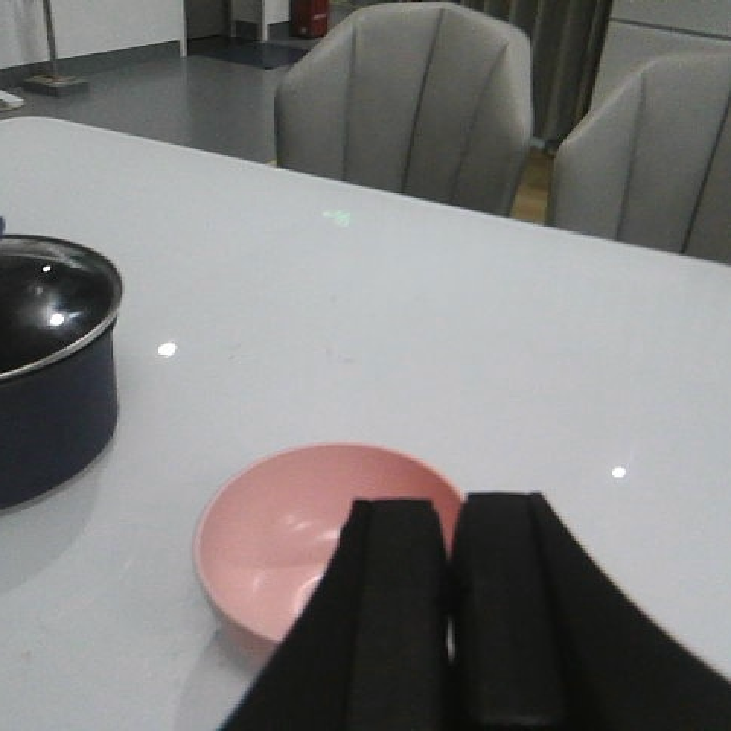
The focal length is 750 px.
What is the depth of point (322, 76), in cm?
136.9
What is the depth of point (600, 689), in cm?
7.0
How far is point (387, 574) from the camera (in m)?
0.09
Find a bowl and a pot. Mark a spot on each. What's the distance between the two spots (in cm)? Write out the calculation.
Bowl: at (268, 532), depth ~ 41.2 cm
Pot: at (34, 300), depth ~ 44.3 cm
Gap across the image ~ 19.3 cm
Depth gap = 44.3 - 41.2 = 3.1 cm
Straight-line distance = sqrt(gap across the image**2 + depth gap**2) = sqrt(19.3**2 + 3.1**2) = 19.5 cm
